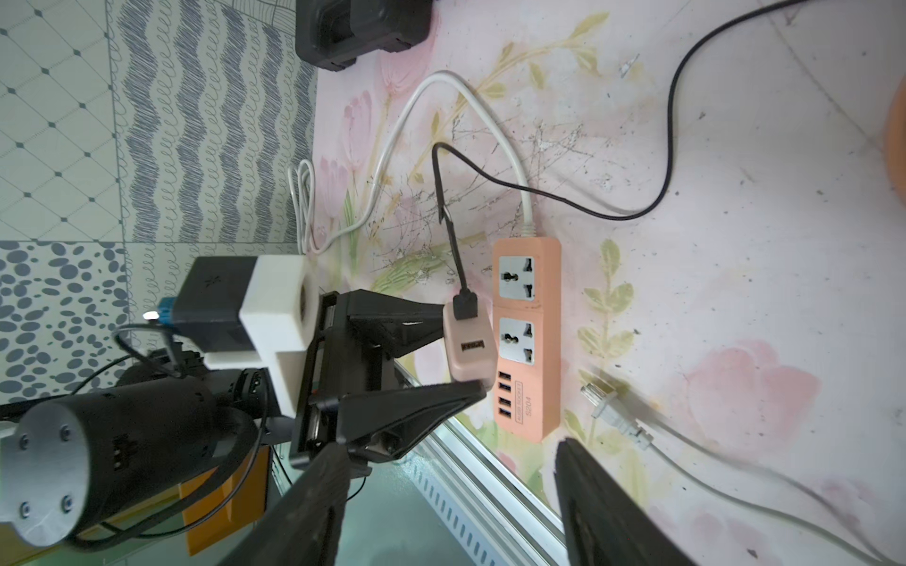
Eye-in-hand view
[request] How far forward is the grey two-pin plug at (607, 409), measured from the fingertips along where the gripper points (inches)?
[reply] About 4.0 inches along the axis.
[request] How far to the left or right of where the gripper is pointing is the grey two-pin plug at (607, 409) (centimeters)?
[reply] Should be 11.3 centimeters right.
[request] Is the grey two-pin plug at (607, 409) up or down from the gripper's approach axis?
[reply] You'd move down.
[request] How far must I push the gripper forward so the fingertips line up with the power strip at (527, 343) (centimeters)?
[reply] That'd be 14.9 centimeters.
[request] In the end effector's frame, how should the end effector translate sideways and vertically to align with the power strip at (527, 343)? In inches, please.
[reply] Move 2.5 inches right and 2.9 inches down.
